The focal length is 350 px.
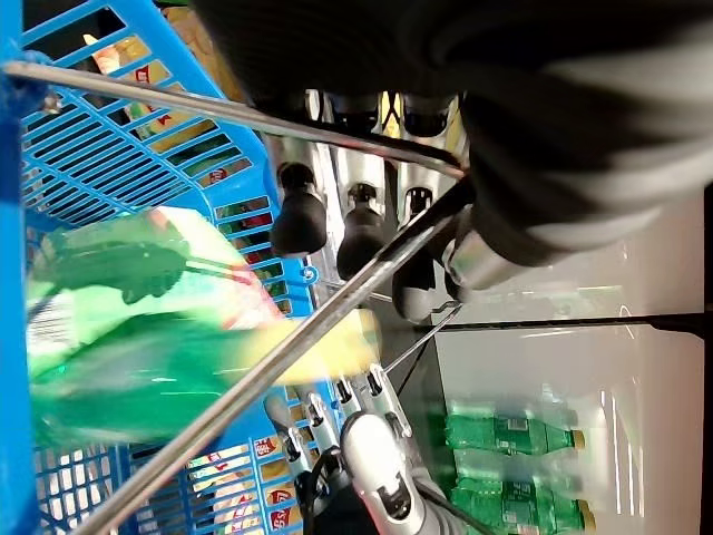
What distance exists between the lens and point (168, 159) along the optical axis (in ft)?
1.03

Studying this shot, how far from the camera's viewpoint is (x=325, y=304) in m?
0.08

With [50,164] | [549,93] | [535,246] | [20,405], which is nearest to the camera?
[549,93]

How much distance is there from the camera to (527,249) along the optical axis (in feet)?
0.25

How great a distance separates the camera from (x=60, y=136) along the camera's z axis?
9.46 inches

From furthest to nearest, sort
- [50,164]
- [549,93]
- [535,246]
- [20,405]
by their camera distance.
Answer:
[50,164] → [20,405] → [535,246] → [549,93]

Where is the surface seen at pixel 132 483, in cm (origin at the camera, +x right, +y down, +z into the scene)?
(-5.1, 4.3, 7.7)

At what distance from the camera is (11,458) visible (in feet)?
0.34

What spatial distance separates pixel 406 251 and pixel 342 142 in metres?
0.03

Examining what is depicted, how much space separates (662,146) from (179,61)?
0.28 meters

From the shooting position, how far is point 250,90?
81mm

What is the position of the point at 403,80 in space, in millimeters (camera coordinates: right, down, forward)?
(8, -40, 68)

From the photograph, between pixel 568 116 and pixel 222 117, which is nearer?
pixel 568 116

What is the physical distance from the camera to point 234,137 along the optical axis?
0.30m

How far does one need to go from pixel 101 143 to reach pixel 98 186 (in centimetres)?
4.7

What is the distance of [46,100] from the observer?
0.390 feet

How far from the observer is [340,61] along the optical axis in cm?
6.7

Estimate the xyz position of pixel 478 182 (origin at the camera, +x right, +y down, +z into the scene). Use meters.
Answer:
(0.023, -0.022, 0.072)

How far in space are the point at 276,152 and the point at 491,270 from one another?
78 millimetres

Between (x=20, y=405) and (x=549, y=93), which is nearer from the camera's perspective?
(x=549, y=93)

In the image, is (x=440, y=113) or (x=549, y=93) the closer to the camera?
(x=549, y=93)

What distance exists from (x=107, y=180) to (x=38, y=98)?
208mm

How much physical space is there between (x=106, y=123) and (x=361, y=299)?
272 millimetres
